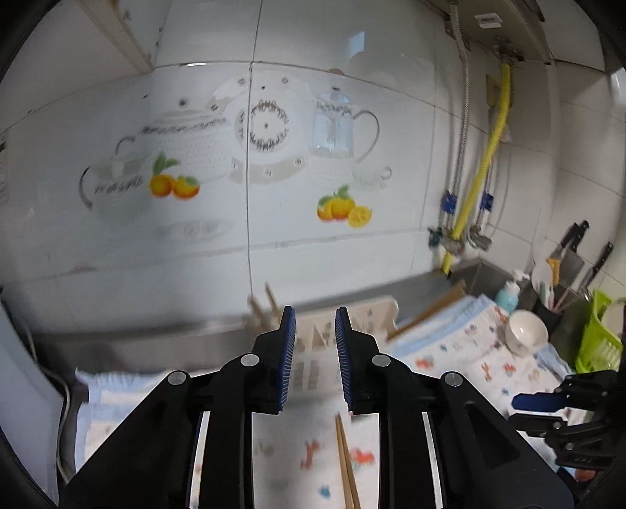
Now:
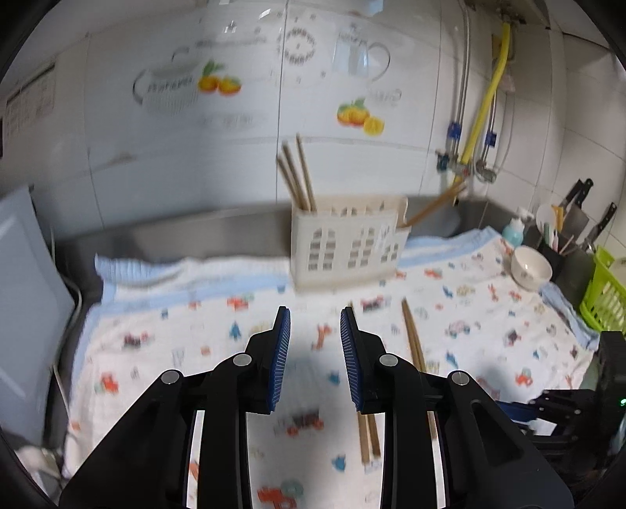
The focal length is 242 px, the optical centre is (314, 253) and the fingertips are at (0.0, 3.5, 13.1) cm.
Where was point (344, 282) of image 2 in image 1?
[330, 393]
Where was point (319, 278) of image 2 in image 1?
[305, 394]
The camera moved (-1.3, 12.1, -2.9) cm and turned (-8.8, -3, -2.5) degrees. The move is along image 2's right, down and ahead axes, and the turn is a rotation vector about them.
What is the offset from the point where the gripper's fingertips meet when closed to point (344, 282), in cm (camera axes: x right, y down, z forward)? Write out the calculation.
Same point in image 1: (330, 393)
Lens distortion: too large to triangulate
Estimated depth ≈ 39.1 cm
Right of the camera = (x - centre x) · depth / focal length = (344 - 314) · 39.1 / 242 = 4.8 cm
Down from the camera = (y - centre y) · depth / focal length = (282 - 253) · 39.1 / 242 = 4.7 cm
From the fingertips = (right, down, depth) - fingertips = (4.8, 4.7, 39.1) - (0.0, 3.5, 13.1) = (4.8, 1.2, 26.0) cm
Between the fingers? no
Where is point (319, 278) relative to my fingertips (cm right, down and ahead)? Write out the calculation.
Same point in image 1: (305, 394)
Lens distortion: too large to triangulate
Estimated depth ≈ 37.6 cm
Right of the camera = (x - centre x) · depth / focal length = (319 - 314) · 37.6 / 242 = 0.8 cm
Down from the camera = (y - centre y) · depth / focal length = (278 - 253) · 37.6 / 242 = 3.9 cm
From the fingertips = (right, down, depth) - fingertips = (0.8, 3.9, 37.6) - (0.0, 3.5, 13.1) = (0.8, 0.4, 24.5) cm
Between the fingers? no
